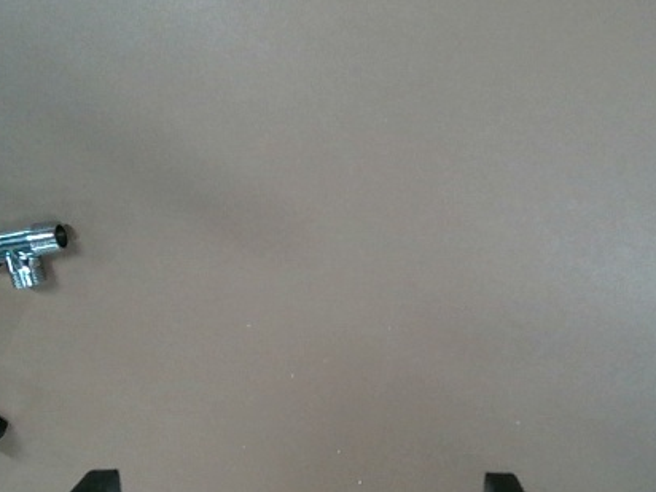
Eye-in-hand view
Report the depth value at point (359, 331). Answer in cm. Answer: 38.3 cm.
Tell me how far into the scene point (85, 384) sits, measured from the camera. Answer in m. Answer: 0.406 m.
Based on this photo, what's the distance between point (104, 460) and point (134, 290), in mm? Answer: 123 mm.
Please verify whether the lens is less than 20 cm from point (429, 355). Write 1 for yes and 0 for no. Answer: 0
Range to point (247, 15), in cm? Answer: 36.0 cm.
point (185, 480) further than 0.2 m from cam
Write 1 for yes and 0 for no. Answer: 1
